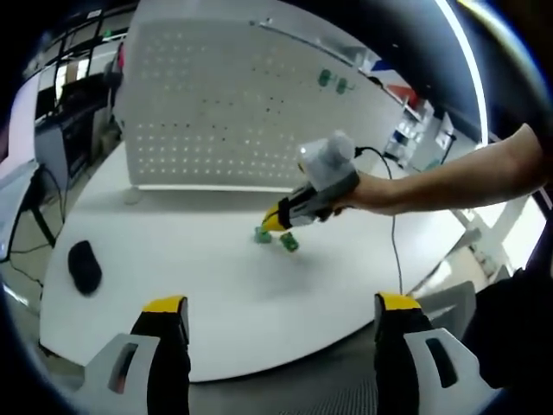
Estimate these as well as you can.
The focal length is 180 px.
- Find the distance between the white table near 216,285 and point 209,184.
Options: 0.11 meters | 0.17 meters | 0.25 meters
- 0.25 meters
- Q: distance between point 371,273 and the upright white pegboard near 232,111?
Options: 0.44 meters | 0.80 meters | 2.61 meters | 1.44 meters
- 0.44 meters
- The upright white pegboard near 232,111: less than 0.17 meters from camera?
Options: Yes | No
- No
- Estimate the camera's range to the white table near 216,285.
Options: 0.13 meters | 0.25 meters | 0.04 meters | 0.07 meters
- 0.25 meters
